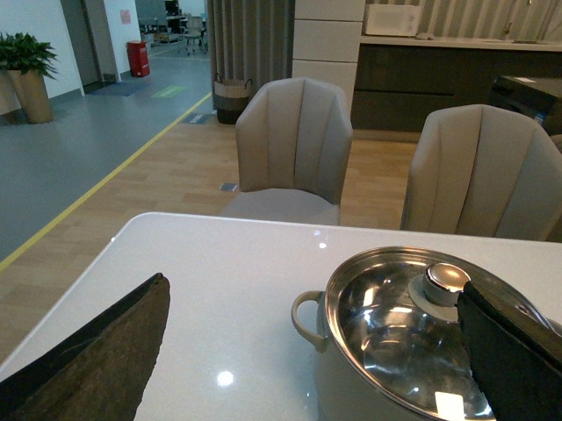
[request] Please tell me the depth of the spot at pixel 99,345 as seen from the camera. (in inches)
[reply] The camera is 2.7 in from the spot at pixel 99,345.
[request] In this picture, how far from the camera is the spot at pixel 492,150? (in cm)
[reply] Maybe 110.4 cm.
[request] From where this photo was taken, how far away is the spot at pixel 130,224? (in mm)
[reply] Somewhere near 786 mm.
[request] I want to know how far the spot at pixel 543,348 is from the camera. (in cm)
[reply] About 7.2 cm.
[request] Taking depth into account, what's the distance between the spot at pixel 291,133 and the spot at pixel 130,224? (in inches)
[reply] My estimate is 35.1 in.
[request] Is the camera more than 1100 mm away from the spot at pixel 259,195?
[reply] yep
